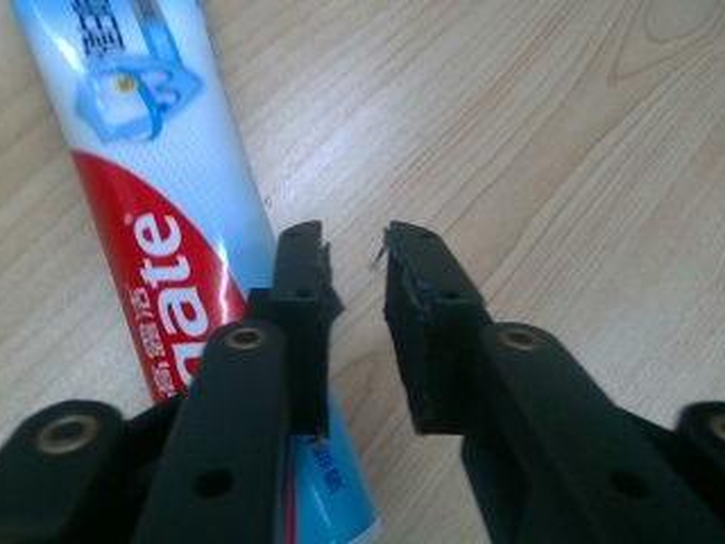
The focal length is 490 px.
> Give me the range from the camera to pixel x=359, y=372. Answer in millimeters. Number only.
137
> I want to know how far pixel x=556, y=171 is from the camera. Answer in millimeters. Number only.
172
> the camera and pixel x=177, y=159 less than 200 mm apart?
Yes.
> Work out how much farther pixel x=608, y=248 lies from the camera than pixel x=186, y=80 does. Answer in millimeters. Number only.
49
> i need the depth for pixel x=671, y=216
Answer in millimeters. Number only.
178
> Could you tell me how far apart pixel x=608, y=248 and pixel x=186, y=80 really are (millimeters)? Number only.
140
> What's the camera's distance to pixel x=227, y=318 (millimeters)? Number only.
99
